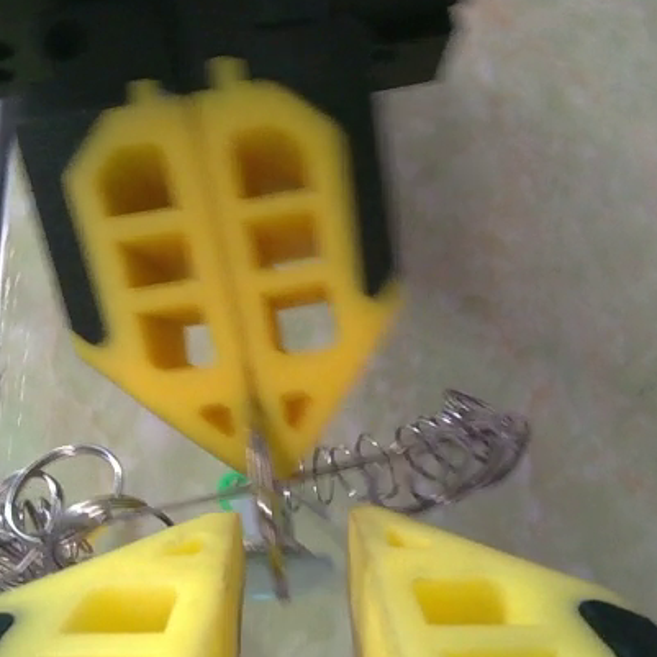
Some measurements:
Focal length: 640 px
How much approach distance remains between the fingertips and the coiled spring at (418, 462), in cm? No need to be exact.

18 cm

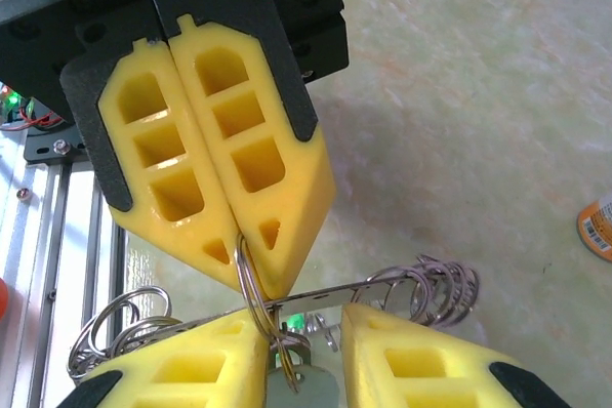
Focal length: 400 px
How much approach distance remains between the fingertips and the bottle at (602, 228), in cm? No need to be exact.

20 cm

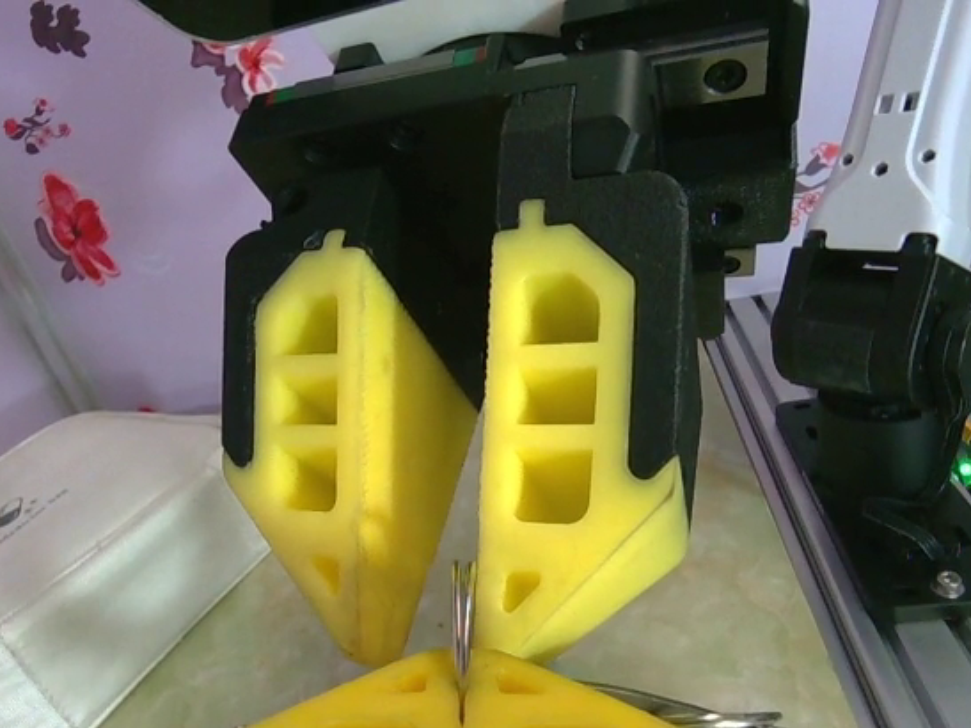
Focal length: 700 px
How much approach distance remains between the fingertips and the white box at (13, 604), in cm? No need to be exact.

20 cm

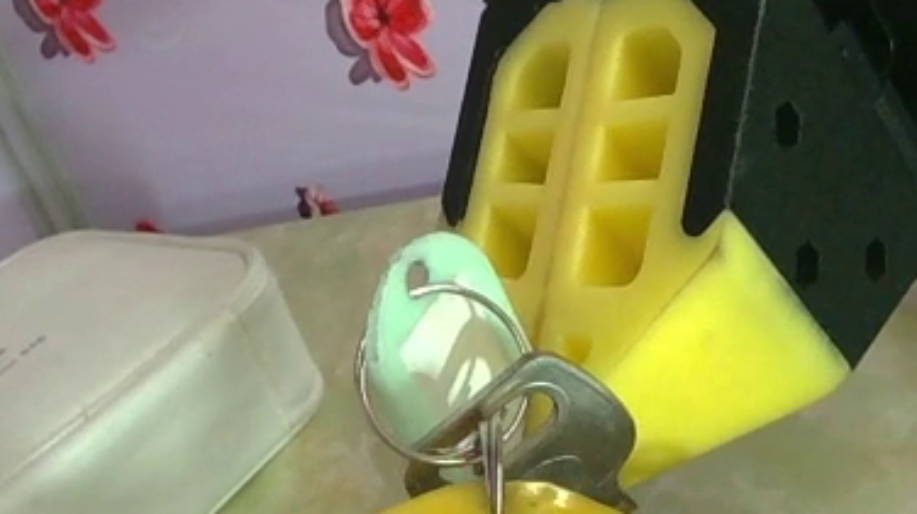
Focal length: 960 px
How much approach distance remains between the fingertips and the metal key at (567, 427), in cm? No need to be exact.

1 cm

